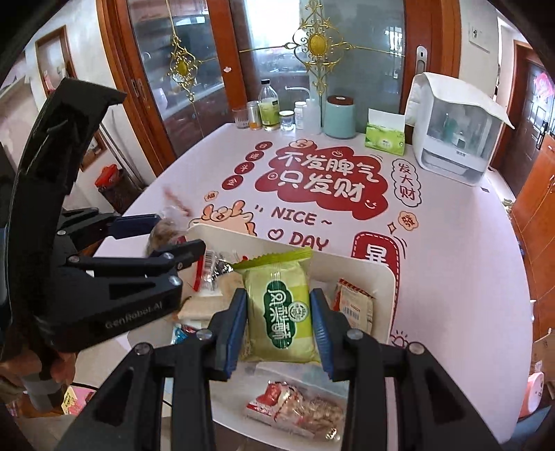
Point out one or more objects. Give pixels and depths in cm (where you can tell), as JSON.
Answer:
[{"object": "green snack packet", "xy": [279, 305], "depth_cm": 10.9}, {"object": "clear bag", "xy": [167, 229]}]

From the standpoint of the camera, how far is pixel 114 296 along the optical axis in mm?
74

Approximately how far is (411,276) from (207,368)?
1.186 feet

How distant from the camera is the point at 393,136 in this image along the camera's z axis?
0.518 meters

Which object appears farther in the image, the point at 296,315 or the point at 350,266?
the point at 350,266

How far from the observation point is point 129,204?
1.255 meters

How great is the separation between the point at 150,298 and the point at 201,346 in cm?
3.5

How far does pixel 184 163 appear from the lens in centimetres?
63.7

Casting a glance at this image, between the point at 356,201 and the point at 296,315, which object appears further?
the point at 356,201

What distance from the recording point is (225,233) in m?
0.320

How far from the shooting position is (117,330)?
0.066 meters

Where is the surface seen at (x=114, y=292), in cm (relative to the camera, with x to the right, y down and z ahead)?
(-7.7, 2.6, 7.6)

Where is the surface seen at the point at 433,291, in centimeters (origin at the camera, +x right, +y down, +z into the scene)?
(27.2, 9.4, 29.0)

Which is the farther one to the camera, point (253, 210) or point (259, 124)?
point (259, 124)

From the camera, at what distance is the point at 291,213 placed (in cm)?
43.4

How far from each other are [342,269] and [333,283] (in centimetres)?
3.4

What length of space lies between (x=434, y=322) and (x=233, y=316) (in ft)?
1.109

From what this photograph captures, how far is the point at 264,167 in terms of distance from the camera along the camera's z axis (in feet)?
1.810
